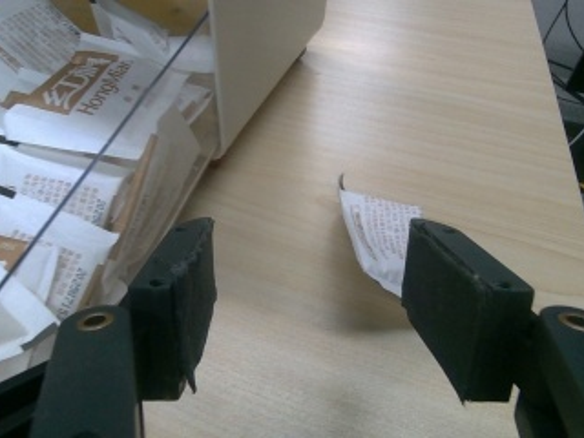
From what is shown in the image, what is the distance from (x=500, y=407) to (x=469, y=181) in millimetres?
113

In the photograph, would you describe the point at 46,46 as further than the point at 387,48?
No

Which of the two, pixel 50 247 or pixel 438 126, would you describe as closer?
pixel 50 247

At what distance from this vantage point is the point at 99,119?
136mm

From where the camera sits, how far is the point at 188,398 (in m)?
0.13

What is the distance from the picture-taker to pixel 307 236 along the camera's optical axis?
0.18m

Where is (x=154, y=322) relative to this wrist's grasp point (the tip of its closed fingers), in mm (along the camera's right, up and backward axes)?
(-28, -12, 44)

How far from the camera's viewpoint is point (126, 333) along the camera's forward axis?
0.200 ft

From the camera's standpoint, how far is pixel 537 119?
25.1 cm

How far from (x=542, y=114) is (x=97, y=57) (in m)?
0.26

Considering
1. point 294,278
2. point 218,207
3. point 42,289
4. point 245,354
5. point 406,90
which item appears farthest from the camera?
point 406,90

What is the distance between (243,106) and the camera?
0.19m

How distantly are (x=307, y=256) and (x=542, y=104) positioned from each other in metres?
0.20

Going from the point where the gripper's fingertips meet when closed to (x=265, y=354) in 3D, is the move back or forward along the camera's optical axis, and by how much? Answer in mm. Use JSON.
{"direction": "forward", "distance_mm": 31}

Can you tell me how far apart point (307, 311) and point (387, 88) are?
17.3 centimetres

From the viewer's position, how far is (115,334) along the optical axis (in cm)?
6.1

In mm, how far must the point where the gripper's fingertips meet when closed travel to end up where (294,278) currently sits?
56

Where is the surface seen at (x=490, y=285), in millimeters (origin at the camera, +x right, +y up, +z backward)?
(35, -12, -71)

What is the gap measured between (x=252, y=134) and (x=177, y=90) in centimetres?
7.1

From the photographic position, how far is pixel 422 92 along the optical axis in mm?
264

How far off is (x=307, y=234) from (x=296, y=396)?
71 millimetres

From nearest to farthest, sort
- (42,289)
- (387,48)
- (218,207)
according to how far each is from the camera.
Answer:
(42,289), (218,207), (387,48)

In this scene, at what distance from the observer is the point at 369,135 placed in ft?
0.76

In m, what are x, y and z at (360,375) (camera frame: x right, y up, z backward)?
(0.024, -0.055, -0.142)

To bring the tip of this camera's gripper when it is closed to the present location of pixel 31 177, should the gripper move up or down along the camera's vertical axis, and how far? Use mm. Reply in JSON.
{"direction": "up", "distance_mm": 20}

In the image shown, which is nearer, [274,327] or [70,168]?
[70,168]

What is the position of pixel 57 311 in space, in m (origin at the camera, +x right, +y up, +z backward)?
(-0.070, -0.027, -0.114)
